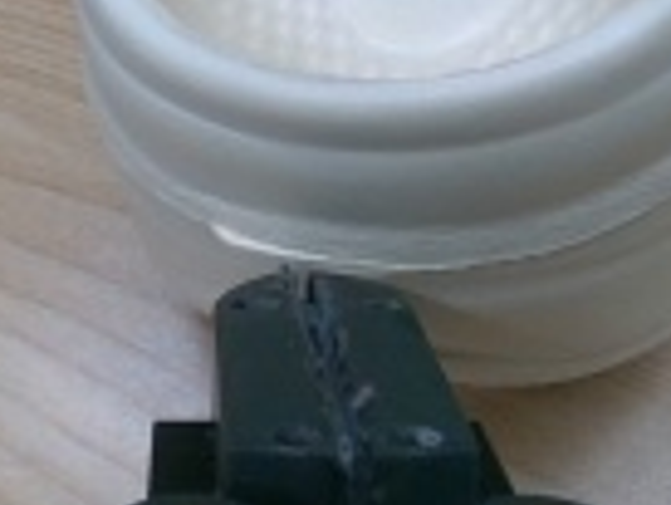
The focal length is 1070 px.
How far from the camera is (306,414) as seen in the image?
8.3cm

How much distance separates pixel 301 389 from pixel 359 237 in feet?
0.060

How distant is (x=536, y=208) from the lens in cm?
9.5

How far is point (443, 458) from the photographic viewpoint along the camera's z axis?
3.07 inches

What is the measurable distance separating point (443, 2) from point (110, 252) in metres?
0.074

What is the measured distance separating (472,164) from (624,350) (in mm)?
53

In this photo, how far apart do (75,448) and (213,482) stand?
68 millimetres

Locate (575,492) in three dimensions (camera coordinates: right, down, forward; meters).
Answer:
(0.030, 0.031, 0.139)

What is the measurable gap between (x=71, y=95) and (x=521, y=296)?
0.107m

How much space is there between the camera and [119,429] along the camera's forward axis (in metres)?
0.150

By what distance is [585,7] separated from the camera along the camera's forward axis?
10.6 cm

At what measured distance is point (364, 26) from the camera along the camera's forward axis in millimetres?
116

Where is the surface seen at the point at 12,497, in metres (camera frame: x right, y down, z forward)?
(-0.046, 0.035, 0.147)

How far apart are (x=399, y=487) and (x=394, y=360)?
0.046ft

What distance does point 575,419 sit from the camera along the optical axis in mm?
144

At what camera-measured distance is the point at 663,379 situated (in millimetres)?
145

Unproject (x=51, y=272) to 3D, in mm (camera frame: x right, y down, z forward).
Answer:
(-45, 3, 165)

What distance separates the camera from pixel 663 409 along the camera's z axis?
0.470 ft
